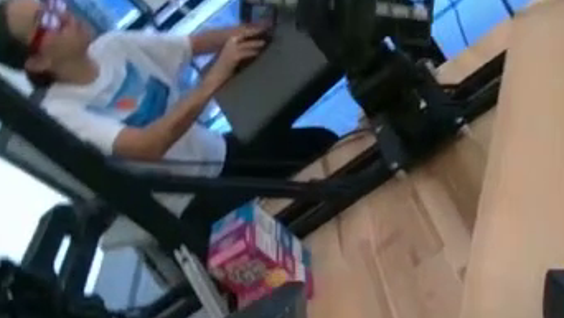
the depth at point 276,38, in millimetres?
approx. 1339 mm
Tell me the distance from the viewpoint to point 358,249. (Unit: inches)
approx. 27.6 in
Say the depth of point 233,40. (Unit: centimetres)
approx. 135.5 cm
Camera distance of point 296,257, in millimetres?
approx. 722 mm
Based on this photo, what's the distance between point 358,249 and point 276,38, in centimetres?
approx. 76.5 cm
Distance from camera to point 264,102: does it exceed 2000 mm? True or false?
false
